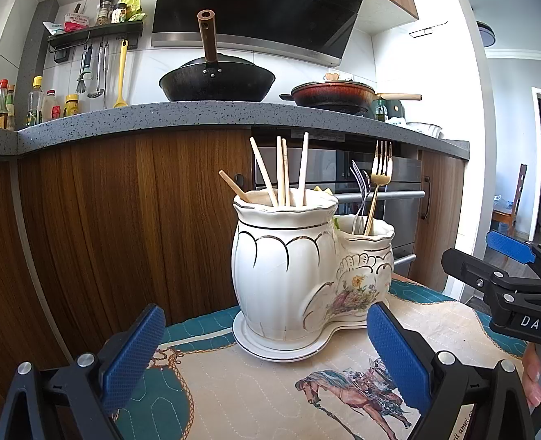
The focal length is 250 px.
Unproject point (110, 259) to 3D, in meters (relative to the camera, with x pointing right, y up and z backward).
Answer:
(-0.296, -0.068, -0.397)

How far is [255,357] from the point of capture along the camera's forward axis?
8.72 inches

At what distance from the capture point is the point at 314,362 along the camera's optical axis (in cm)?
21.4

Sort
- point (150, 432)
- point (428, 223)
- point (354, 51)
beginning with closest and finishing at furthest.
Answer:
point (150, 432), point (428, 223), point (354, 51)

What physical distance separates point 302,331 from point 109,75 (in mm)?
1049

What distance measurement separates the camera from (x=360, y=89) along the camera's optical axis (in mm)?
764

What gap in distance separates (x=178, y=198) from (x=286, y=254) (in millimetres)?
319

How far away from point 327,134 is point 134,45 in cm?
84.1

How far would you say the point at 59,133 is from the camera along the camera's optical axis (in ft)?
0.945

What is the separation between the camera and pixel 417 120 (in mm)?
1098

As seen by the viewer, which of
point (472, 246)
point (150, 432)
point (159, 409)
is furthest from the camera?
point (472, 246)

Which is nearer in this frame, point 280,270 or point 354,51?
point 280,270

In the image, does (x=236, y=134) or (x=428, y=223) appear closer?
(x=236, y=134)

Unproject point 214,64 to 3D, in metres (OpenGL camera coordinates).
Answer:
(-0.137, 0.394, -0.539)

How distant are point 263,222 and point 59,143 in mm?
388

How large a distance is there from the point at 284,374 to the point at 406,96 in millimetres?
1034

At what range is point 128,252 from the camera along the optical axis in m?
0.411

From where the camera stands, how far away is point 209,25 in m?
0.370

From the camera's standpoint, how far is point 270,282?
0.182m

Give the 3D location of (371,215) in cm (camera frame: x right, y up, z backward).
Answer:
(11.7, 0.6, -27.5)

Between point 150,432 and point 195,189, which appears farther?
point 195,189

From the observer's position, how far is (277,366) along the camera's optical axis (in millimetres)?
210

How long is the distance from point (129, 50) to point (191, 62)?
432mm
